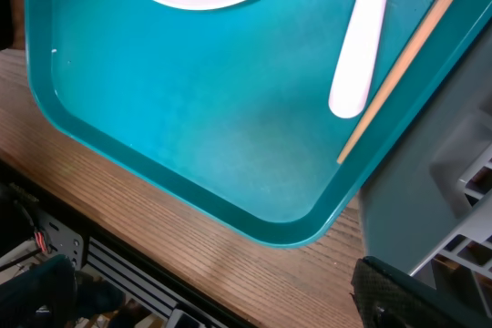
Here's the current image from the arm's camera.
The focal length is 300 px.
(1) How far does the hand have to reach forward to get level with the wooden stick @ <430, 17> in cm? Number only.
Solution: 10.2
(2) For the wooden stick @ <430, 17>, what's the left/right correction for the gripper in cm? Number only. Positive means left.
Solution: -11.4
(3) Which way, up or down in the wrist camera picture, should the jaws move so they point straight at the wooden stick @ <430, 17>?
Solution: up
